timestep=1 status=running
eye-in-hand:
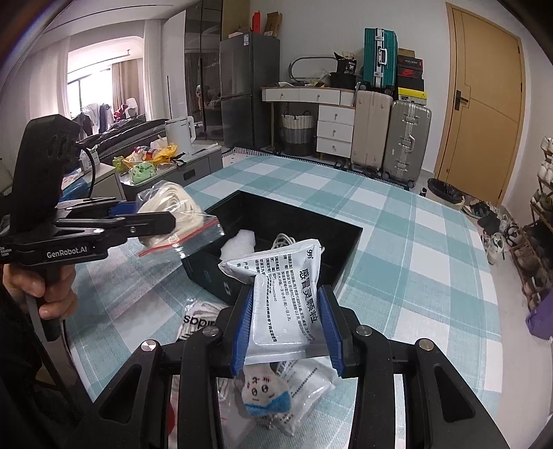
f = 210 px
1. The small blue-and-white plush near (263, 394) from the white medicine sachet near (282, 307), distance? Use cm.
7.5
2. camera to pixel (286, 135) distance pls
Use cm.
196.6
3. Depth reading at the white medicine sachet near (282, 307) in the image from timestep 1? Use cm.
11.3
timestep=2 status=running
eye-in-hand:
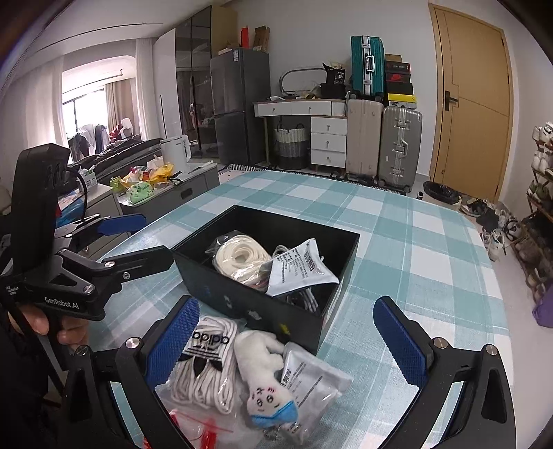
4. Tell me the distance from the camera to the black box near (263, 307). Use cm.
17.0
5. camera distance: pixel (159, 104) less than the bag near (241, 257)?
no
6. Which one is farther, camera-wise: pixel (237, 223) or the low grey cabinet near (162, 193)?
low grey cabinet near (162, 193)
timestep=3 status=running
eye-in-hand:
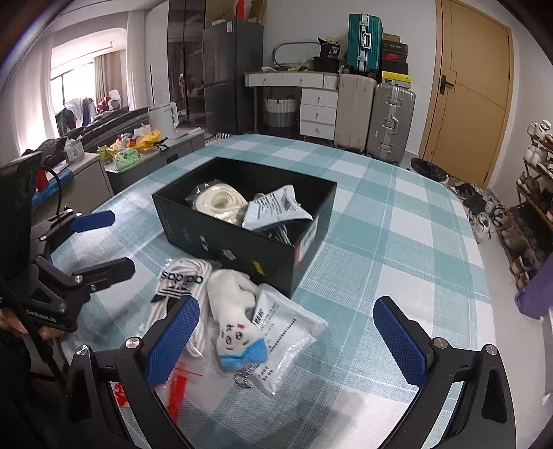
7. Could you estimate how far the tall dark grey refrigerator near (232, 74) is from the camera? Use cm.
166.5
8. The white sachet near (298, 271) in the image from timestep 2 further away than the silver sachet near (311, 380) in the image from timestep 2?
yes
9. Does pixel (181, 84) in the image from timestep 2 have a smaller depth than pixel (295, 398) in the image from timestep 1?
no
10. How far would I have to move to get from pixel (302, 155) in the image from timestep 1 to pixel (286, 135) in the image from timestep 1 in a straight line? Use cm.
27.1
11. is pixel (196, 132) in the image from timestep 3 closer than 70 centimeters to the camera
no
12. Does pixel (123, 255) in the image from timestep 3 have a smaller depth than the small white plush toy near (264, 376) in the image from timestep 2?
no
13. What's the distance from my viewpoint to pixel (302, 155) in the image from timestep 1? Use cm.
202.9
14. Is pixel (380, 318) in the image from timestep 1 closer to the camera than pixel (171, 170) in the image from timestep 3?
yes
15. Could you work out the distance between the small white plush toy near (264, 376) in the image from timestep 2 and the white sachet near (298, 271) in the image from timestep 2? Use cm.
10.0
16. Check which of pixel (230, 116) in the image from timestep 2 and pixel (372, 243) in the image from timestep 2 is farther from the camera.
pixel (230, 116) in the image from timestep 2
